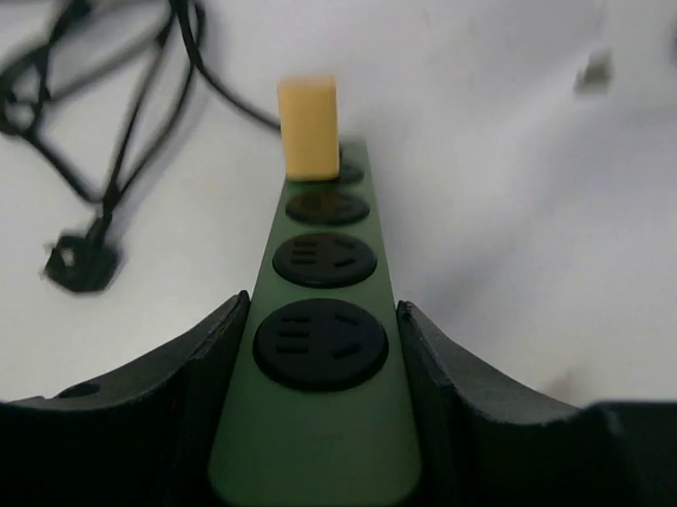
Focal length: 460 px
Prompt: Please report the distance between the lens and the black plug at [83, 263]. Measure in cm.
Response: 30.8 centimetres.

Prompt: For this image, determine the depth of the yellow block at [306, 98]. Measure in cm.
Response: 21.4 centimetres.

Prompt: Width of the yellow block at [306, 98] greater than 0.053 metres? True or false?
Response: False.

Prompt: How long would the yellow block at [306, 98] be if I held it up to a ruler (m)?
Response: 0.048 metres.

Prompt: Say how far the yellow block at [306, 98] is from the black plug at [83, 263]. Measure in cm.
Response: 20.0 centimetres.

